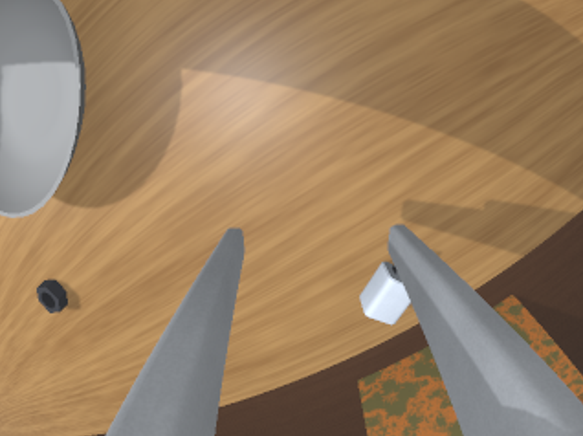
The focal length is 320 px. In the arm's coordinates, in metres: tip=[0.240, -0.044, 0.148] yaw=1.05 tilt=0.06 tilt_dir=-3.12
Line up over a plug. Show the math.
Plug: at (385, 295)
Where the gripper would land: (310, 186)
Offset right in the picture ≈ 0.046 m
Offset up in the picture ≈ -0.061 m
Picture right, in the arm's axes = (cos(yaw), sin(yaw)) = (cos(1.05), sin(1.05)) = (0.498, 0.867)
Picture up, in the arm's axes = (-sin(yaw), cos(yaw)) = (-0.867, 0.498)
Move = offset right * picture right + offset up * picture up = 0.046 * (0.498, 0.867) + (-0.061) * (-0.867, 0.498) = (0.076, 0.010) m
Target = tip + move = (0.240, -0.044) + (0.076, 0.010) = (0.316, -0.034) m
Length of the move = sqrt(0.076^2 + 0.010^2) = 0.077 m
Lined up before moving (within 0.02 m)? 0.077 >= 0.02, so no
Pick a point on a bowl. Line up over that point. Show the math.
Bowl: at (15, 98)
Where the gripper would land: (310, 186)
Offset right in the picture ≈ -0.210 m
Offset up in the picture ≈ 0.074 m
Picture right, in the arm's axes = (cos(yaw), sin(yaw)) = (cos(1.05), sin(1.05)) = (0.498, 0.867)
Picture up, in the arm's axes = (-sin(yaw), cos(yaw)) = (-0.867, 0.498)
Move = offset right * picture right + offset up * picture up = -0.210 * (0.498, 0.867) + 0.074 * (-0.867, 0.498) = (-0.169, -0.145) m
Target = tip + move = (0.240, -0.044) + (-0.169, -0.145) = (0.071, -0.189) m
Length of the move = sqrt((-0.169)^2 + (-0.145)^2) = 0.223 m
Lined up before moving (within 0.02 m)? 0.223 >= 0.02, so no
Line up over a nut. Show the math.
Nut: at (57, 295)
Where the gripper would land: (310, 186)
Offset right in the picture ≈ -0.205 m
Offset up in the picture ≈ -0.084 m
Picture right, in the arm's axes = (cos(yaw), sin(yaw)) = (cos(1.05), sin(1.05)) = (0.498, 0.867)
Picture up, in the arm's axes = (-sin(yaw), cos(yaw)) = (-0.867, 0.498)
Move = offset right * picture right + offset up * picture up = -0.205 * (0.498, 0.867) + (-0.084) * (-0.867, 0.498) = (-0.029, -0.220) m
Target = tip + move = (0.240, -0.044) + (-0.029, -0.220) = (0.211, -0.264) m
Length of the move = sqrt((-0.029)^2 + (-0.220)^2) = 0.222 m
Lined up before moving (within 0.02 m)? 0.222 >= 0.02, so no
